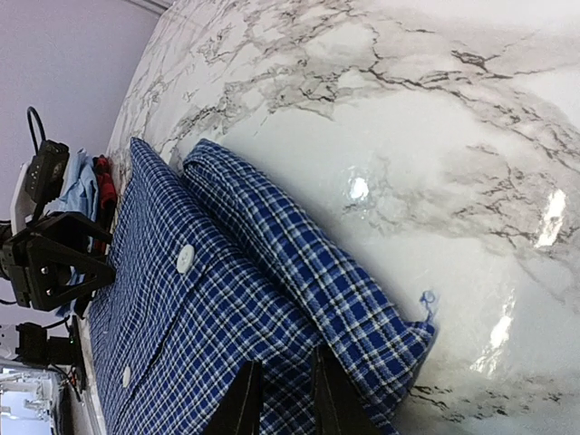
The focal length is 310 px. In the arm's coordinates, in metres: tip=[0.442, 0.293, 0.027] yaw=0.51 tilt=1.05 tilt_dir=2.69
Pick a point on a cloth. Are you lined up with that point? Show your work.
Cloth: at (268, 292)
Going straight down, the gripper lands at: (286, 373)
Gap right in the image ≈ -0.004 m
Gap up in the image ≈ 0.027 m
Image right, in the arm's axes = (cos(yaw), sin(yaw)) = (cos(0.51), sin(0.51)) = (0.873, 0.488)
Image up, in the arm's axes = (-sin(yaw), cos(yaw)) = (-0.488, 0.873)
Move = gap right * image right + gap up * image up = -0.004 * (0.873, 0.488) + 0.027 * (-0.488, 0.873) = (-0.017, 0.022) m
Goal = tip + move = (0.442, 0.293) + (-0.017, 0.022) = (0.425, 0.315) m
Distance to move = sqrt((-0.017)^2 + 0.022^2) = 0.028 m
Lined up (within 0.02 m)? 0.028 >= 0.02, so no
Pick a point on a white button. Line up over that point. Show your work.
White button: at (186, 256)
Going straight down, the gripper lands at: (286, 373)
Gap right in the image ≈ -0.051 m
Gap up in the image ≈ 0.046 m
Image right, in the arm's axes = (cos(yaw), sin(yaw)) = (cos(0.51), sin(0.51)) = (0.873, 0.488)
Image up, in the arm's axes = (-sin(yaw), cos(yaw)) = (-0.488, 0.873)
Move = gap right * image right + gap up * image up = -0.051 * (0.873, 0.488) + 0.046 * (-0.488, 0.873) = (-0.067, 0.015) m
Goal = tip + move = (0.442, 0.293) + (-0.067, 0.015) = (0.375, 0.308) m
Distance to move = sqrt((-0.067)^2 + 0.015^2) = 0.069 m
Lined up before the move (within 0.02 m)? 0.069 >= 0.02, so no
